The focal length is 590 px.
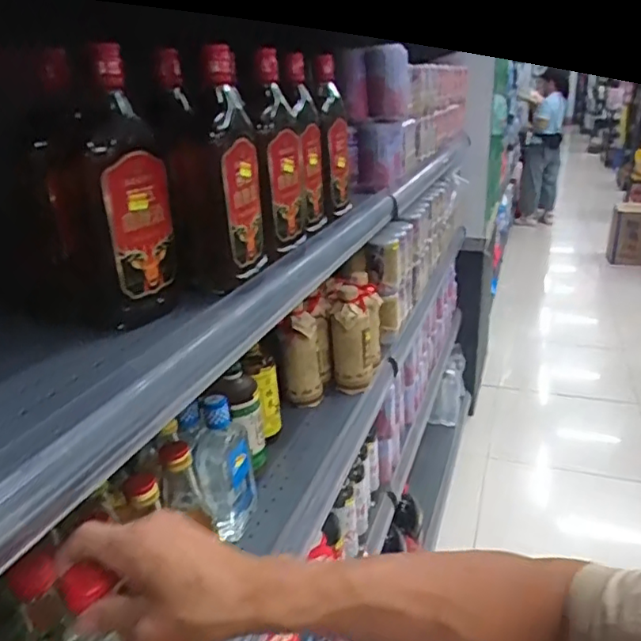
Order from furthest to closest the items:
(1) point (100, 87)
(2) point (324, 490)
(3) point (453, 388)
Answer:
(3) point (453, 388), (2) point (324, 490), (1) point (100, 87)

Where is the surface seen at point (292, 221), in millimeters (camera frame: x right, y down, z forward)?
(-33, -115, 685)

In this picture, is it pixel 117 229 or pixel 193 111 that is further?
pixel 193 111

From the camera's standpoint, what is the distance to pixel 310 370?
1.03 m

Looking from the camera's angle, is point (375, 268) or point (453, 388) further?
point (453, 388)

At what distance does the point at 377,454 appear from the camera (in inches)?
50.47

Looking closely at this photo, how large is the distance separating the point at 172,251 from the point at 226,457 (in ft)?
1.00

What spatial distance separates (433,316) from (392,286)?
2.088ft

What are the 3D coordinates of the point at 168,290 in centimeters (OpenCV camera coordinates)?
(-14.2, -2.8, 55.1)

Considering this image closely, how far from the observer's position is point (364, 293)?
1.06 meters

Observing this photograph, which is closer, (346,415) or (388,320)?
(346,415)

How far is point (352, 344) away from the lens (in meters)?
1.05

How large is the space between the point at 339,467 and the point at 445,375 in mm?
1163

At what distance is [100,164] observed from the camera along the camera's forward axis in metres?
0.47

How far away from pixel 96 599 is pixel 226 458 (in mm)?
377

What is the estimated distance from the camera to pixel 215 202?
55.9 cm

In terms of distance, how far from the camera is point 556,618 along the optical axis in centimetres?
35.2

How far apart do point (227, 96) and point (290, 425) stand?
0.58m

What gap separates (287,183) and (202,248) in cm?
13.9

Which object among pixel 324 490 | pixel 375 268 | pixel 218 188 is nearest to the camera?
pixel 218 188

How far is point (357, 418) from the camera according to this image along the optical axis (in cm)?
106.3

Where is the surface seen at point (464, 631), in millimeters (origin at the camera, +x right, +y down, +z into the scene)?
(86, 185, 352)

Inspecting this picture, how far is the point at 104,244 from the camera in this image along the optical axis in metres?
0.49
